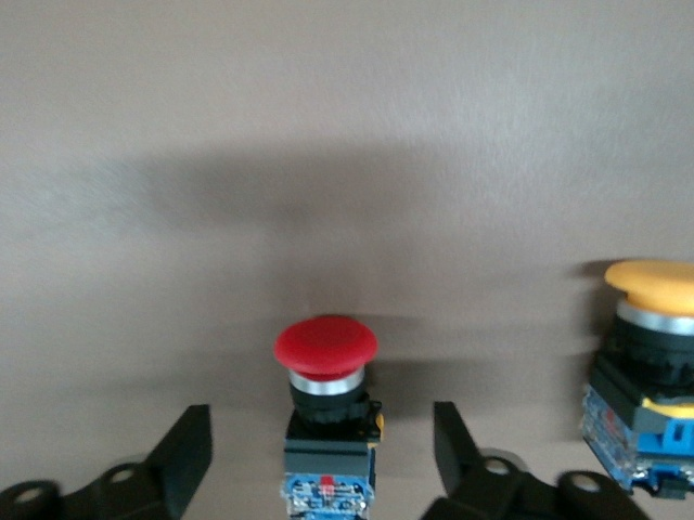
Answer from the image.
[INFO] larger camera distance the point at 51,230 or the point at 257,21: The point at 51,230
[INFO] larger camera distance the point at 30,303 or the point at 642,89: The point at 30,303
